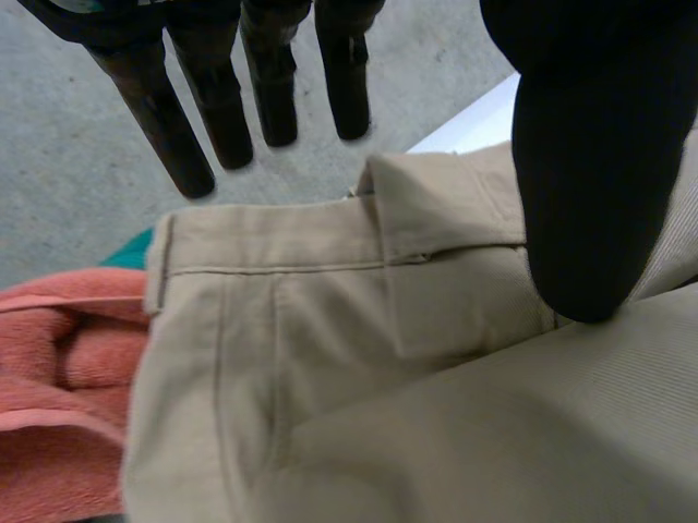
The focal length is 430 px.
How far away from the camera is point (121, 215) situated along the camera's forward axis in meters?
0.551

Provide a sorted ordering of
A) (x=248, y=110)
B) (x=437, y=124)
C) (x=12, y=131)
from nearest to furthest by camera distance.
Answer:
(x=12, y=131) → (x=248, y=110) → (x=437, y=124)

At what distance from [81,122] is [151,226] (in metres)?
0.148

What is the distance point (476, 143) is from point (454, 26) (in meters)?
0.409

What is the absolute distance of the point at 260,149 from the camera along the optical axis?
63.3 cm

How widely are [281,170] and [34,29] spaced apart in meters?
0.334

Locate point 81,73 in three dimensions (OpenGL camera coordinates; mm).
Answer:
(-331, 236, -522)

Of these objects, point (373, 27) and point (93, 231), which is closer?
point (93, 231)

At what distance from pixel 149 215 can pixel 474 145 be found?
426 millimetres

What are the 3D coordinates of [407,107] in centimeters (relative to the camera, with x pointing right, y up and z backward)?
(10.1, 27.9, -75.4)

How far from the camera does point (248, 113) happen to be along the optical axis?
0.621 metres

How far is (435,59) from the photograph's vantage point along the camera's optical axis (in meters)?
0.778

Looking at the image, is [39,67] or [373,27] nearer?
[39,67]

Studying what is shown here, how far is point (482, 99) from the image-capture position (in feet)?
2.616

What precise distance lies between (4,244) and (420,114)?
64.4cm

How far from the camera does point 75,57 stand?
0.519m

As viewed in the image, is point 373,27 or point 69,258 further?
point 373,27

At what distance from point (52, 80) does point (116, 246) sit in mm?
210

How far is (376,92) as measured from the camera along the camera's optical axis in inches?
28.45

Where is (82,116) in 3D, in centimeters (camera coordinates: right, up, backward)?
(-33.1, 18.5, -52.5)

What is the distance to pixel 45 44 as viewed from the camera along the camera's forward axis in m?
0.504

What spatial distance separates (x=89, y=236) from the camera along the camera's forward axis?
536mm

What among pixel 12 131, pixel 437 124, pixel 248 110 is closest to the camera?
pixel 12 131
